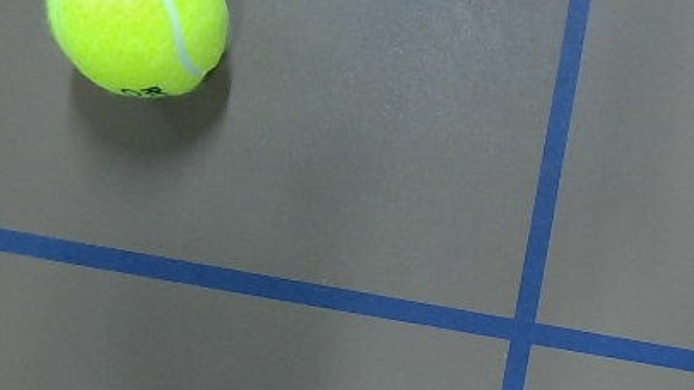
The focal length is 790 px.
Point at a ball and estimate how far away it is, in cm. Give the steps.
Location: (134, 0)
Opposite edges: (47, 10), (226, 10)
Span in pixels = 226 - 47 = 179 px
Physical span ≈ 6.7 cm
Depth = focal length × physical span / span in pixels = 790 × 6.7 / 179 = 29.6 cm
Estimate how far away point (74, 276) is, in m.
0.35
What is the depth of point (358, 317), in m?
0.36
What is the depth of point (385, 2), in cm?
36.6
